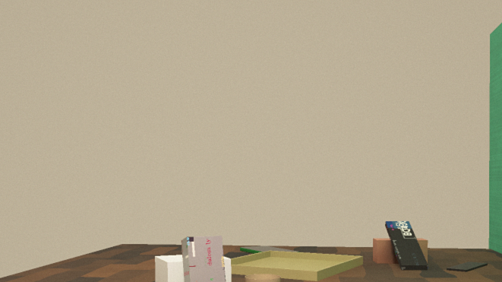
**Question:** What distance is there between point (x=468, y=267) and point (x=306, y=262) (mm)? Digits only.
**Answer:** 287

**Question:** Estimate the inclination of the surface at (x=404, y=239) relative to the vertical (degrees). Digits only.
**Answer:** 63

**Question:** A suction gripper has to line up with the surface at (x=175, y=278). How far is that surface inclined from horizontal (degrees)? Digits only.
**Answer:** 90

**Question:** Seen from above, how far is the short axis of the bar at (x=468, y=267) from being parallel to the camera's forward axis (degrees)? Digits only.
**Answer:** 51

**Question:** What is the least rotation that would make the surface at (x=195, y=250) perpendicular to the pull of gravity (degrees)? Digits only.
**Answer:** 76

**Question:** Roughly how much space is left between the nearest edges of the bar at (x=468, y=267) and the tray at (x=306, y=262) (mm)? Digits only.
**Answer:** 152

